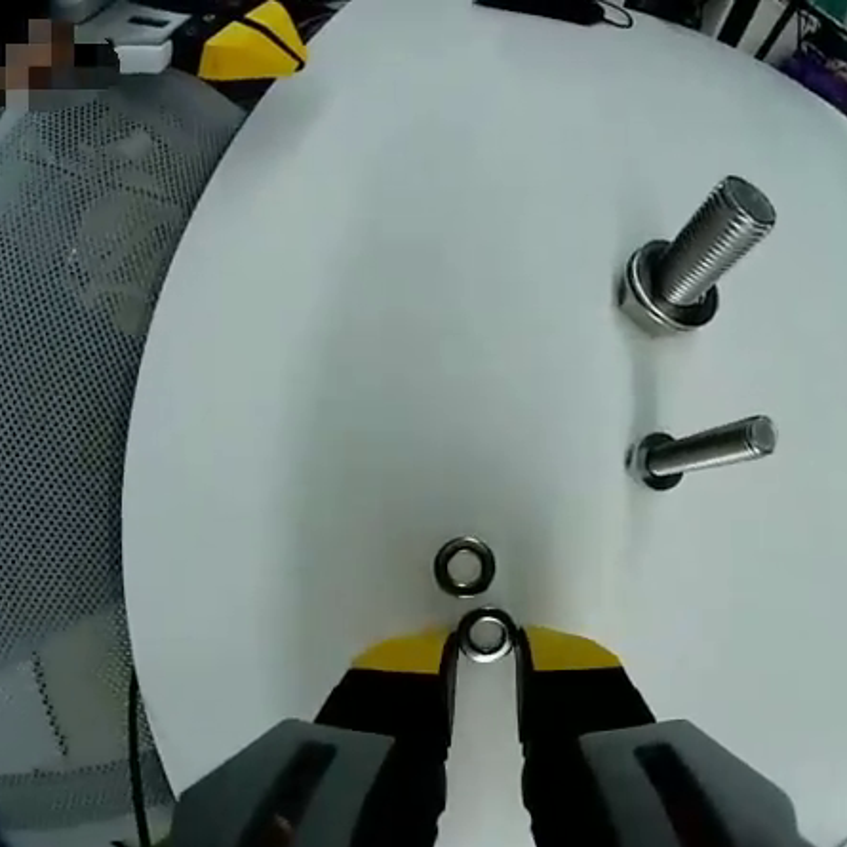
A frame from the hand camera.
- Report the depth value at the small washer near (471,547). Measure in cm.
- The depth is 12.5 cm.
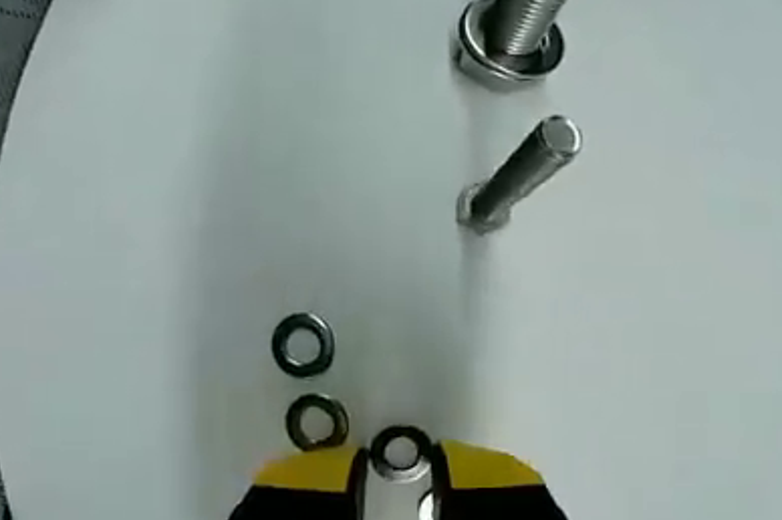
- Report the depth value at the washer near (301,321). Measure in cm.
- The depth is 12.6 cm.
